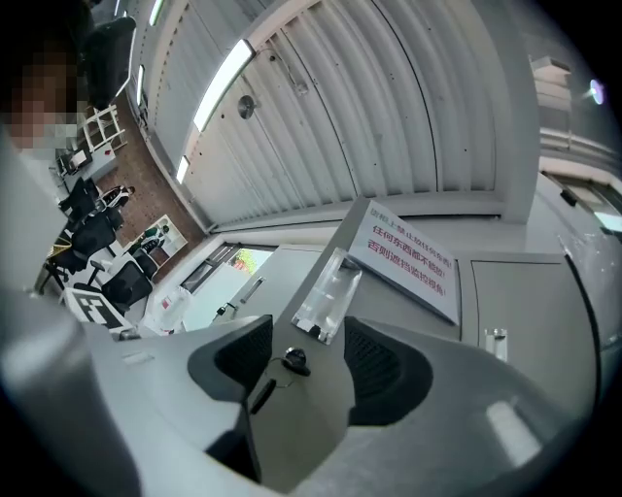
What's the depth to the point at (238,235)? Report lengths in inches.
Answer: The camera is 111.1 inches from the point at (238,235).
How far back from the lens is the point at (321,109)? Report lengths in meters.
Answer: I'd estimate 0.956 meters.
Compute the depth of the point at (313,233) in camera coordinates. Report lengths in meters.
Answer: 1.595 meters or so.
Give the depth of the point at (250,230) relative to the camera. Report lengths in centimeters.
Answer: Roughly 249.3 centimeters.
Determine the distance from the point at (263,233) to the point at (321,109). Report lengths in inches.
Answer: That's roughly 68.6 inches.
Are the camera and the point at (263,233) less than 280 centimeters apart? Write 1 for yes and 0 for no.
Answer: 1
